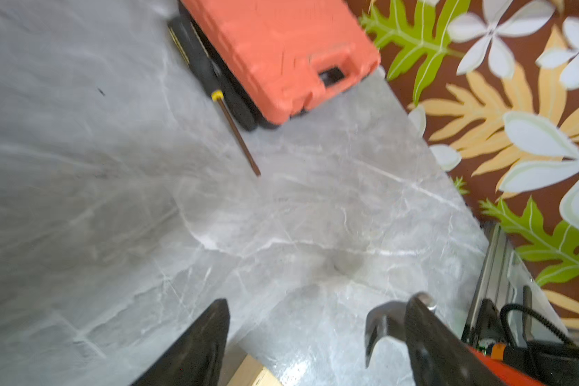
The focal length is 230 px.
Prompt: What translation, sideways and vertical only, points the jaws at the thin black screwdriver at column 237, row 129? Round it.
Response: 9 cm to the left; 1 cm up.

Prompt: Tell me whether the jaws would still fall short of the thin black screwdriver at column 237, row 129 once pushed 8.7 cm along their axis. Answer yes or no.
Response: Yes.

